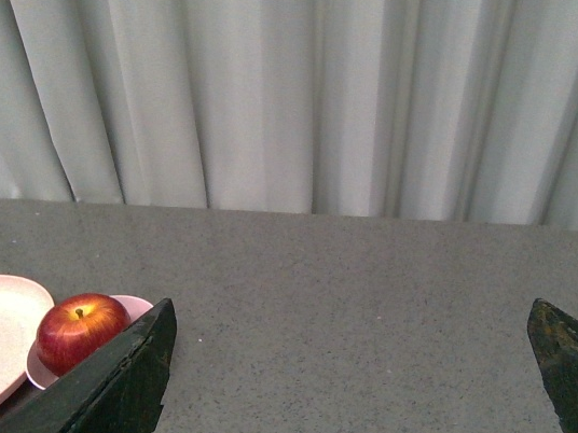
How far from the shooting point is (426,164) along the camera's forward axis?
26.72 inches

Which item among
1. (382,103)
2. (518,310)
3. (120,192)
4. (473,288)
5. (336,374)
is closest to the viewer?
(336,374)

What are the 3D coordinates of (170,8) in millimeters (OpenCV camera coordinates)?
(-155, -275, 567)

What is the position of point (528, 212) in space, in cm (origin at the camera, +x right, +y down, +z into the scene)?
(39.4, -0.6, 68.4)

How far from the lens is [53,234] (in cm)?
67.6

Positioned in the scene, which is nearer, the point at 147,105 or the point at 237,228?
the point at 147,105

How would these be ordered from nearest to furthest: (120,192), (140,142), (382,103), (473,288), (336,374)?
(336,374) → (473,288) → (382,103) → (140,142) → (120,192)

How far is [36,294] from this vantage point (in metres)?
0.52

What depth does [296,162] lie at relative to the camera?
26.70 inches

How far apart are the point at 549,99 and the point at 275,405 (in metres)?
0.54

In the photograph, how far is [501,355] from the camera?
44.9 centimetres

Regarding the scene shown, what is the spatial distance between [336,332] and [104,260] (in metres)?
0.35

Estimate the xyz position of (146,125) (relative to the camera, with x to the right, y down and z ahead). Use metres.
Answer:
(-0.211, -0.136, 0.646)

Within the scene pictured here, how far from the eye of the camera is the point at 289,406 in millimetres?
406

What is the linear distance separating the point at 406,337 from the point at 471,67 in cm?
37.2

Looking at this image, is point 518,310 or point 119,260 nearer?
point 518,310

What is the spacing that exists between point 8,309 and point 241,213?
34.2cm

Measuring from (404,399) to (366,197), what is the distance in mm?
360

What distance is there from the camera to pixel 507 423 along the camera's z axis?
15.04 inches

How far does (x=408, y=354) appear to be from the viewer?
454 mm

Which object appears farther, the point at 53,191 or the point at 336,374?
the point at 53,191

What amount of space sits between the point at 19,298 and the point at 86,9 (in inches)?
15.49

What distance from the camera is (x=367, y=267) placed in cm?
58.8
